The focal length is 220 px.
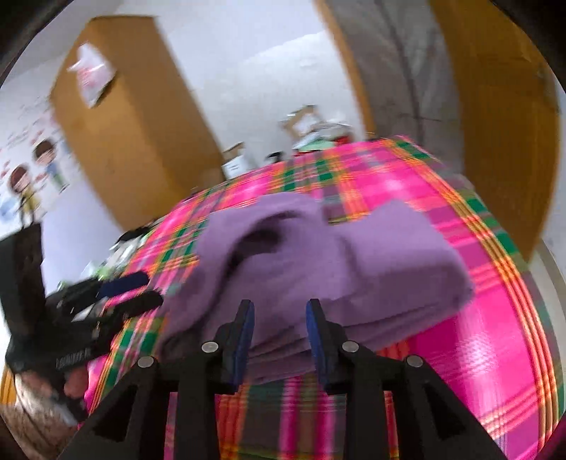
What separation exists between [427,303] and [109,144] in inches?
56.73

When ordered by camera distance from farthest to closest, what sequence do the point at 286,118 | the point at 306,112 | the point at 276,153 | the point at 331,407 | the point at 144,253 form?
the point at 276,153 → the point at 286,118 → the point at 306,112 → the point at 144,253 → the point at 331,407

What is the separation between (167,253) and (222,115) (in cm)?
119.9

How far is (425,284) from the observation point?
0.14 metres

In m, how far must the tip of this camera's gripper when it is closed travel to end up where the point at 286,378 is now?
0.08

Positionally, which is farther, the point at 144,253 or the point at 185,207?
the point at 185,207

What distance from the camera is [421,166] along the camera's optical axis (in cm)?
31.5

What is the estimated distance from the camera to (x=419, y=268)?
143 mm

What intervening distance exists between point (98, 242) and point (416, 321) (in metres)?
1.78

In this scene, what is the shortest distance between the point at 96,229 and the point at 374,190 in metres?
1.74

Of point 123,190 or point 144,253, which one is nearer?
point 144,253

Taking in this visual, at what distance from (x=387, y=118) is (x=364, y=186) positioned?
1350mm

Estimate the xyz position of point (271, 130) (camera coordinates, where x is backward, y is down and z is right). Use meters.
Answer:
(-1.245, -0.752, -0.060)

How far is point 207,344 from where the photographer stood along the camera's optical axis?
78 mm

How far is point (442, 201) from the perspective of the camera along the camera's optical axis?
23.5 centimetres

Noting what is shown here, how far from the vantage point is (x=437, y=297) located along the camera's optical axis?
5.52 inches

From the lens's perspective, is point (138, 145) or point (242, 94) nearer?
point (138, 145)

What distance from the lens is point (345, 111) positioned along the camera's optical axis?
3.443 ft

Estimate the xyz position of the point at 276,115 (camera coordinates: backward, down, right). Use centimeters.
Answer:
(-116.6, -81.9, -2.6)

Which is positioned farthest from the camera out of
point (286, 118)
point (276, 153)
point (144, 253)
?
point (276, 153)

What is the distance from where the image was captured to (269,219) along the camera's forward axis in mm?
168

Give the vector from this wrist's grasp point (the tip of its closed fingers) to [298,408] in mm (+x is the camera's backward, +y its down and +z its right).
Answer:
(-8, 90, 12)

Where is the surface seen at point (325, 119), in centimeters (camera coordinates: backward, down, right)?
(-111.7, -77.4, 26.8)

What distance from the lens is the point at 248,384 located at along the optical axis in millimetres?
166

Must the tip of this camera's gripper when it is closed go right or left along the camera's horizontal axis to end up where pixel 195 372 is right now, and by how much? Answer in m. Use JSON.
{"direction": "left", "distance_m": 0.031}

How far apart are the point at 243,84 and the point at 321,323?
1.43m

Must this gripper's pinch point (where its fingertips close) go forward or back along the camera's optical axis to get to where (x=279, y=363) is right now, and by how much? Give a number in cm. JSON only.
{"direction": "forward", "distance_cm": 2.1}
